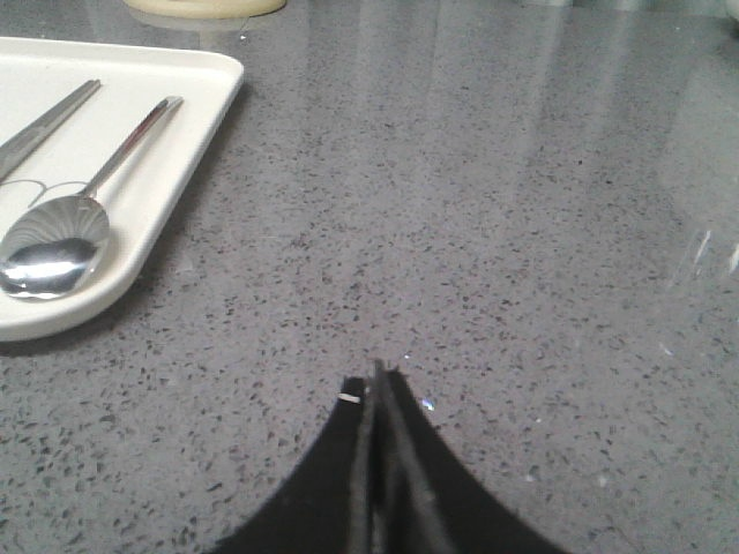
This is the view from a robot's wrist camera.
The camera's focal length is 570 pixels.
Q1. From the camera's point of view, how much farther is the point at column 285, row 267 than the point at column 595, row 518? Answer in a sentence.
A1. Behind the point at column 595, row 518, at a greater camera distance, sits the point at column 285, row 267, by 7.5 cm.

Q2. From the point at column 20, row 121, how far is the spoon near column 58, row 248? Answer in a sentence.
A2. The segment joining the point at column 20, row 121 and the spoon near column 58, row 248 has a length of 14.3 cm.

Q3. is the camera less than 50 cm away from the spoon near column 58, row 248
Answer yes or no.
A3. yes

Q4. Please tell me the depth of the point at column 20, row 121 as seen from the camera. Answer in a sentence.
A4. From the lens, the point at column 20, row 121 is about 30.4 cm away.

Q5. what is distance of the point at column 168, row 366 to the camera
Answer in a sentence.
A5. By my estimate, the point at column 168, row 366 is 17.6 cm from the camera.

